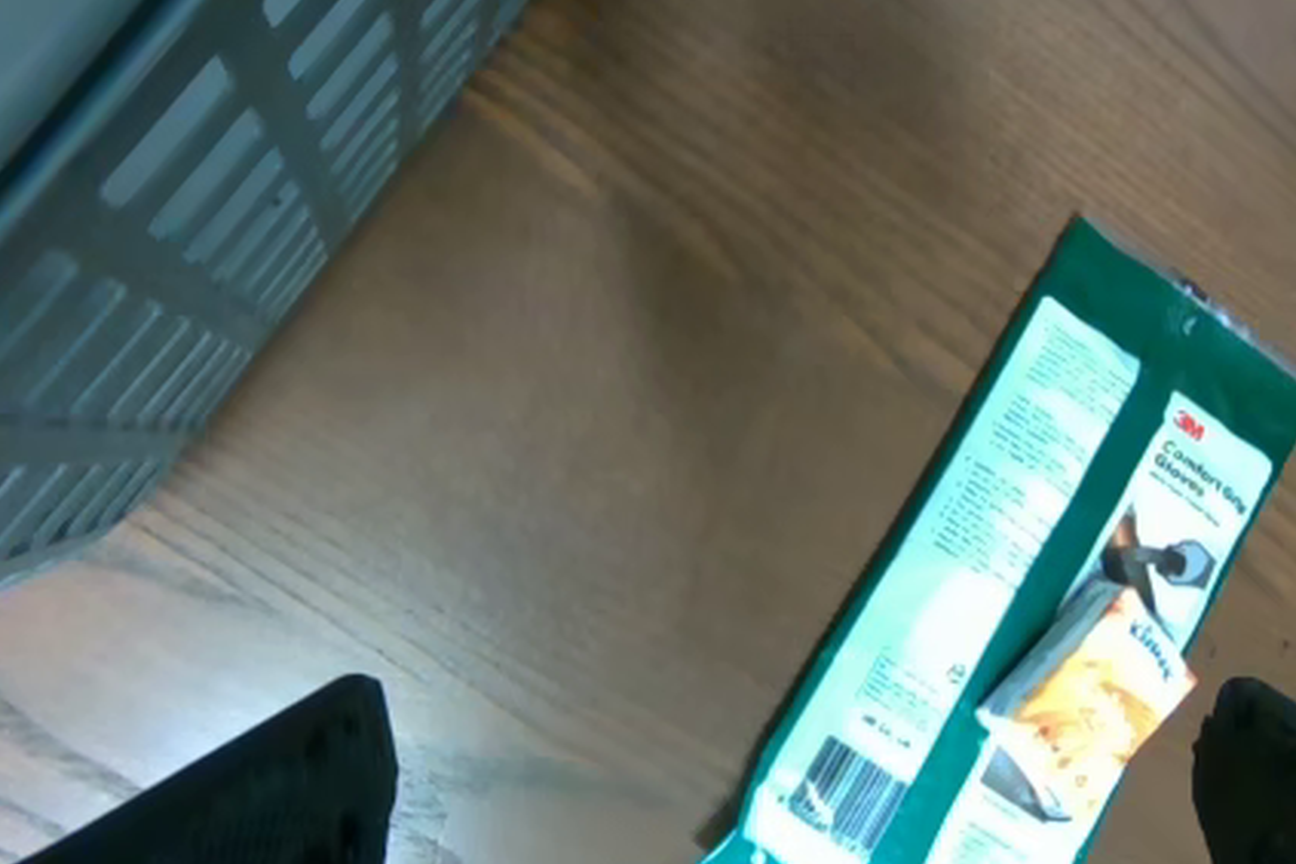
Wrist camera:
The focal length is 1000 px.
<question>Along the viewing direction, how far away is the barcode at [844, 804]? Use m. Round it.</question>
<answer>0.36m</answer>
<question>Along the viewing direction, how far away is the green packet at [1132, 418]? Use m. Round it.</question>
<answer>0.42m</answer>
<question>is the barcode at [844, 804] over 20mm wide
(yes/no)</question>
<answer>yes</answer>
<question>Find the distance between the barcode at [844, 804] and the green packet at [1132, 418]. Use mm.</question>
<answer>192mm</answer>
